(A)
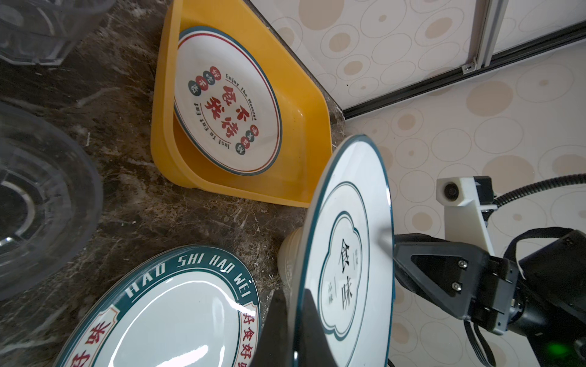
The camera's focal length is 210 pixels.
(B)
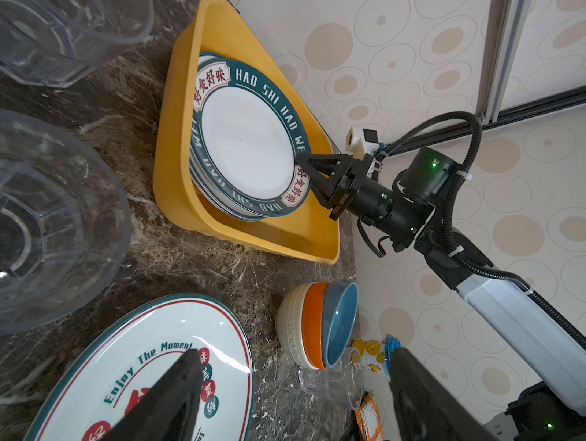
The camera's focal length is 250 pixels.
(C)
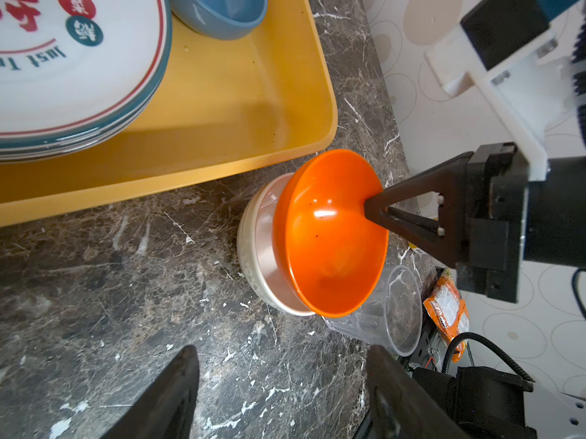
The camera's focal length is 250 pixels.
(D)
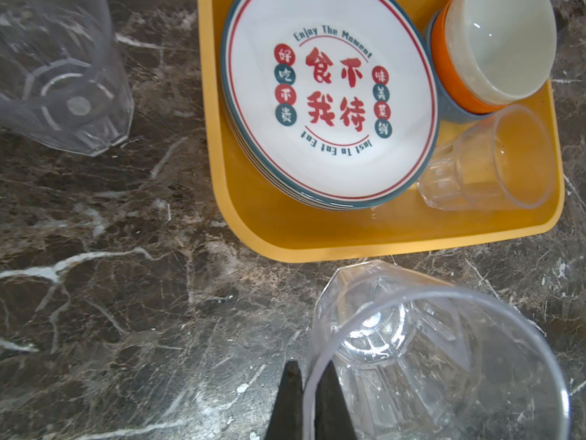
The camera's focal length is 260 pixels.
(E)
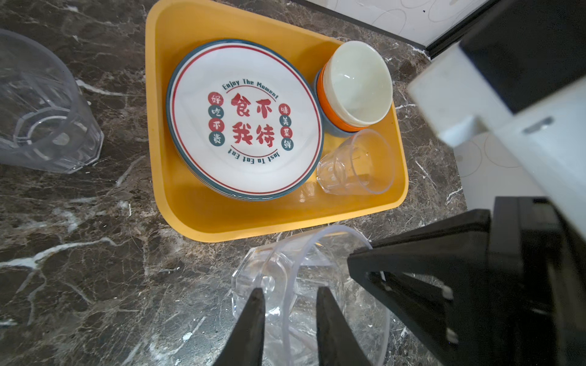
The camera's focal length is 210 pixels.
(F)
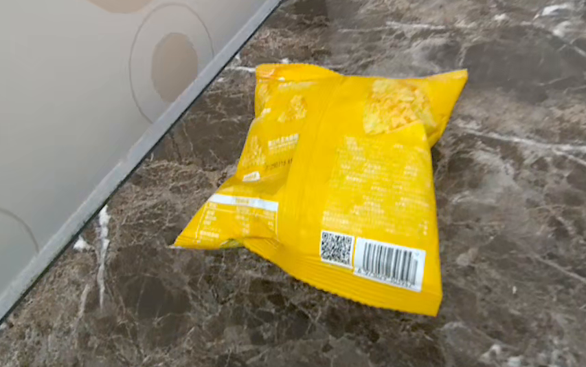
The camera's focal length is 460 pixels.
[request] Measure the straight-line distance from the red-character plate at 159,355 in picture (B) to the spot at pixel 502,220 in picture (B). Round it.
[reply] Looks like 84 centimetres.
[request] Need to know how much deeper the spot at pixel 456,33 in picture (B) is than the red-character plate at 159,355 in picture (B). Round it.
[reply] The spot at pixel 456,33 in picture (B) is 29 centimetres farther back.
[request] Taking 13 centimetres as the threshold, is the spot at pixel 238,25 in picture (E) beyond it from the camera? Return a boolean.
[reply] true
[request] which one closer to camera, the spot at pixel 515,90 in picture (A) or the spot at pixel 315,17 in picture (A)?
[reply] Going with the spot at pixel 315,17 in picture (A).
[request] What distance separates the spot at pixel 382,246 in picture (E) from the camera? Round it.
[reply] That's 13 centimetres.
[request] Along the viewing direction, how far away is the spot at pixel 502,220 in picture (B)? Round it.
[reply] Its depth is about 67 centimetres.
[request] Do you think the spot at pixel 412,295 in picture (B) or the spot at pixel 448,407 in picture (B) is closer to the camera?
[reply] Should be the spot at pixel 448,407 in picture (B).
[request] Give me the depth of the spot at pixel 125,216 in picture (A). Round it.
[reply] The spot at pixel 125,216 in picture (A) sits about 20 centimetres away.
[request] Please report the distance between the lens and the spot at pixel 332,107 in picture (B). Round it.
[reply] 70 centimetres from the camera.
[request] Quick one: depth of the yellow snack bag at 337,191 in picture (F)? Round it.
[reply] That's 22 centimetres.
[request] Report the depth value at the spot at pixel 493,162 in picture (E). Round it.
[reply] Estimated at 54 centimetres.
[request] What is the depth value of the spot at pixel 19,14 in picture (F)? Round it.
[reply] I'd say 29 centimetres.
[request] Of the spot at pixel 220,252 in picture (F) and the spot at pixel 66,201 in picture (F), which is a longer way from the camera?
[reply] The more distant is the spot at pixel 66,201 in picture (F).
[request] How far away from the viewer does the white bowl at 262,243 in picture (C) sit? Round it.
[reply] It's roughly 18 centimetres from the lens.
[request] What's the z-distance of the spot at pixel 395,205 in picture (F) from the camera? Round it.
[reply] Somewhere near 21 centimetres.
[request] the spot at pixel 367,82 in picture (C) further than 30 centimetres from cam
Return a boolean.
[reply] true
